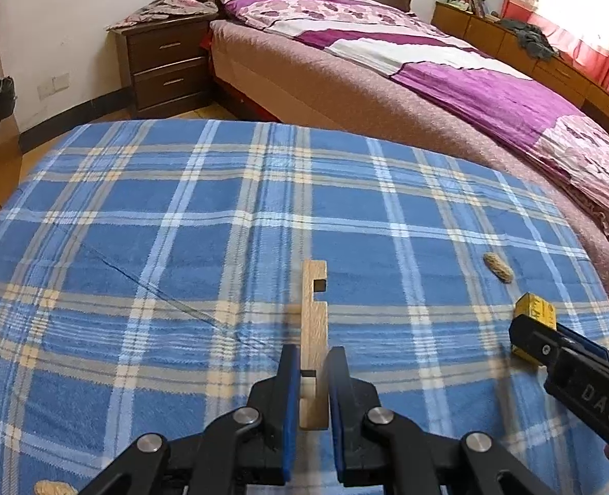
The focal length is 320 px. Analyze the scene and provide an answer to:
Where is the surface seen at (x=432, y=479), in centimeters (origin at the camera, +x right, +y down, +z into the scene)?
(2.8, 5.0, 5.1)

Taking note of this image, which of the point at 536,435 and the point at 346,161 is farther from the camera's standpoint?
the point at 346,161

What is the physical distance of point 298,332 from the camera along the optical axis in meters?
0.153

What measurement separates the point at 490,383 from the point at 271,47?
120.2 cm

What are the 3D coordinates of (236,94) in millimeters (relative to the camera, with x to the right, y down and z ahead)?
(-309, -701, 1303)

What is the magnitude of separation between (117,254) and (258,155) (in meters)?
0.135

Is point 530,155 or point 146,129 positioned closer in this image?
point 146,129

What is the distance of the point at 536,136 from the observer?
564 millimetres

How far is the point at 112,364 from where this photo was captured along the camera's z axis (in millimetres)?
127

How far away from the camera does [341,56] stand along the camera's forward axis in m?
0.874

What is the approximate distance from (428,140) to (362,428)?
0.737 metres

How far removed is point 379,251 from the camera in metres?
0.197

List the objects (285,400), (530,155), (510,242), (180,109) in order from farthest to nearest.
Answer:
(180,109)
(530,155)
(510,242)
(285,400)

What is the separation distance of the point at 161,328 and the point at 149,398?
3.6 centimetres

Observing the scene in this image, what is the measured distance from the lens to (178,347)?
0.139 m

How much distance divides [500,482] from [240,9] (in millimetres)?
1713

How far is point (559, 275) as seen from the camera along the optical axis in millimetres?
213

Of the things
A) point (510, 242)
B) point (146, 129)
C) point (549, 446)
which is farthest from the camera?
point (146, 129)

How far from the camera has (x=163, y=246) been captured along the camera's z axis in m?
0.178

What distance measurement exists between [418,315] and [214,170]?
17.6 cm

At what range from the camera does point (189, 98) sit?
1415mm

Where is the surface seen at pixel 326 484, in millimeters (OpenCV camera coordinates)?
(8, 98, 105)

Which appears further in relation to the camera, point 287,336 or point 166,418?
point 287,336
